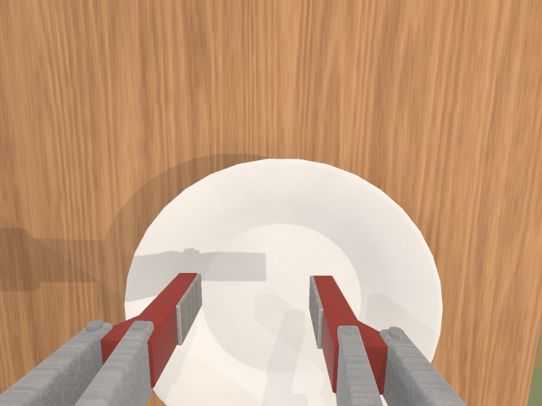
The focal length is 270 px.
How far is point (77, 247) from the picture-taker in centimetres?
16.9

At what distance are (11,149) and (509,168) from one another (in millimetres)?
292

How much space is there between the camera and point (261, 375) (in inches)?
6.82

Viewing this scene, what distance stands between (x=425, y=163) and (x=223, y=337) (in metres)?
0.16

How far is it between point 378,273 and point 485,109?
0.362 feet

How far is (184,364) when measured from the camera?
0.16 metres

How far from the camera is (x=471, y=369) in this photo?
0.17 m

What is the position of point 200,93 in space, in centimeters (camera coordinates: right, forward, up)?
(-4.0, 15.5, 6.2)

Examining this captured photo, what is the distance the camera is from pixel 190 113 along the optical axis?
0.16 m

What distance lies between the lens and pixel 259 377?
0.17 m

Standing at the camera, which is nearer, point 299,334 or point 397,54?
point 397,54

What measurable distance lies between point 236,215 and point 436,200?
0.12m

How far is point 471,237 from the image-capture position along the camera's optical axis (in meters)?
0.16

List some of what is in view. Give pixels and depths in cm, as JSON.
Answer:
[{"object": "plate", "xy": [267, 273], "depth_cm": 16.5}]

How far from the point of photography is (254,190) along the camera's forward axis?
0.479ft

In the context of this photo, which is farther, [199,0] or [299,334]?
[299,334]

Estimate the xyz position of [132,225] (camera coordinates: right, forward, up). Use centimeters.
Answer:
(-8.5, 16.7, -1.4)
